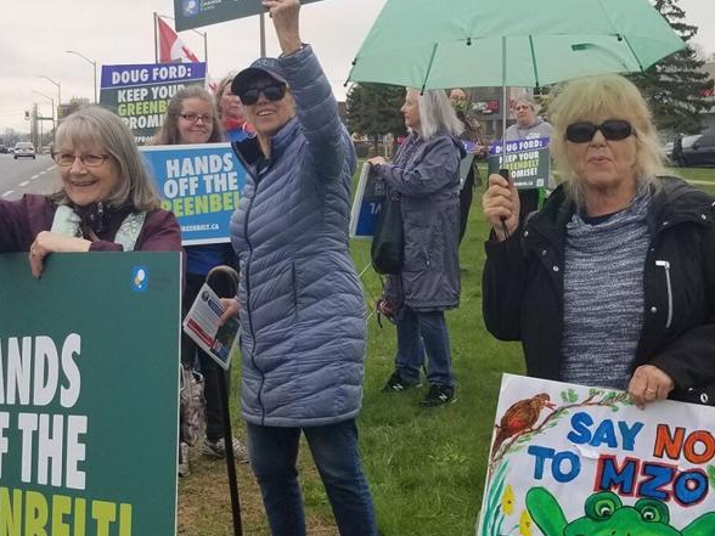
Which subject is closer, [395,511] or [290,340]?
[290,340]

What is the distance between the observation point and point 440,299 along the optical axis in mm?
6208

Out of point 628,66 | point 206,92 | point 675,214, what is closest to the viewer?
point 675,214

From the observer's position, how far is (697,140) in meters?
40.6

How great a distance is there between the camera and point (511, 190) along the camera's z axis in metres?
2.70

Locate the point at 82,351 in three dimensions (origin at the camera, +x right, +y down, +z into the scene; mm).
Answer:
(-706, 214, 2600)

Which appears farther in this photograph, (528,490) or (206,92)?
(206,92)

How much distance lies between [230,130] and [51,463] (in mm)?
4004

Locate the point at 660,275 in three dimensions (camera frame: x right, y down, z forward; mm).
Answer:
(739, 17, 2473)

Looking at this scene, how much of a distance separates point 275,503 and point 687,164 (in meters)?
39.6

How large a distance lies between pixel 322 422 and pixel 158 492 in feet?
2.75

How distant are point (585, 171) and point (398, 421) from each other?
12.1 feet

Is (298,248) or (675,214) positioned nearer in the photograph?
(675,214)

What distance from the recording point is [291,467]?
348cm

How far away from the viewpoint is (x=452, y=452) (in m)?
5.33

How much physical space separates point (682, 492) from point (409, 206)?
3.99m

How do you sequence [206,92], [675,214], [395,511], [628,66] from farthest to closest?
[206,92]
[395,511]
[628,66]
[675,214]

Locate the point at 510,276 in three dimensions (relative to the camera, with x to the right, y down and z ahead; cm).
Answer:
(41, 2, 272)

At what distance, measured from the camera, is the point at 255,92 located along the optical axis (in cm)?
314

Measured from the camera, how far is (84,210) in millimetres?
2999

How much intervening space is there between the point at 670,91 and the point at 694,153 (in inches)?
432

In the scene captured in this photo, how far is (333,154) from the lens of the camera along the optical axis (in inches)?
122

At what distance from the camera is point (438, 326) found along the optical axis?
20.7 feet
